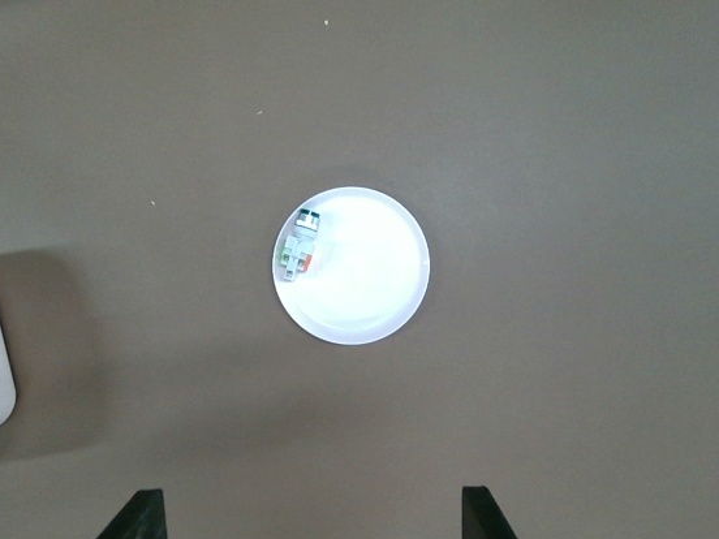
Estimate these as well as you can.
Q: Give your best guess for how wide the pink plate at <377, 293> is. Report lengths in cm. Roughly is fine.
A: 18 centimetres
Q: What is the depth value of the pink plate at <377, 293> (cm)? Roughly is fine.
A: 61 centimetres
